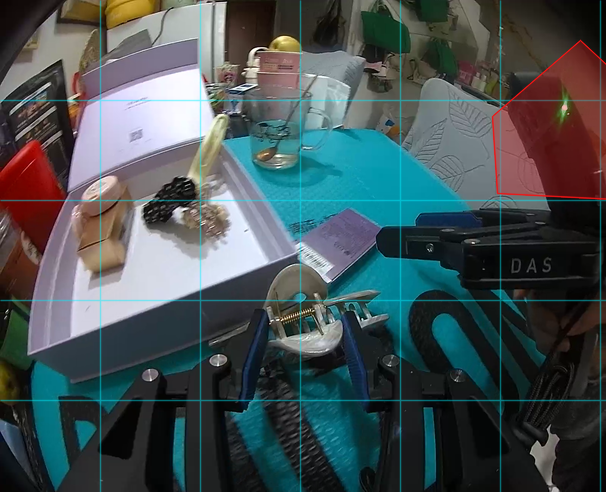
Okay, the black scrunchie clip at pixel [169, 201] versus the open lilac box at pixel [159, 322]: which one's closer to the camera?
the open lilac box
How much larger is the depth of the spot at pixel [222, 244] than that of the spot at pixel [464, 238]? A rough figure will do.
12cm
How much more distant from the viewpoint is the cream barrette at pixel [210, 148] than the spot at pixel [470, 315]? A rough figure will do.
5cm
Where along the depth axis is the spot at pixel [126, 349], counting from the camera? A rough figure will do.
11cm
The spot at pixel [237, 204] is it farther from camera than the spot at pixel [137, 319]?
yep
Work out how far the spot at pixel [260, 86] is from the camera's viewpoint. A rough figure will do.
34cm
